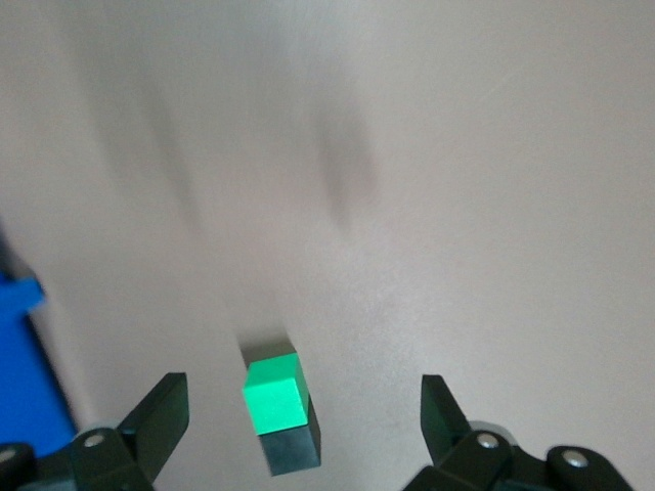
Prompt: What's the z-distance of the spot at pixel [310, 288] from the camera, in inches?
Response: 10.9 in

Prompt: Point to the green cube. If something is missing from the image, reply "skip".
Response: [274, 394]

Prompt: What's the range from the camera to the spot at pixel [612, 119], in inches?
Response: 9.7 in

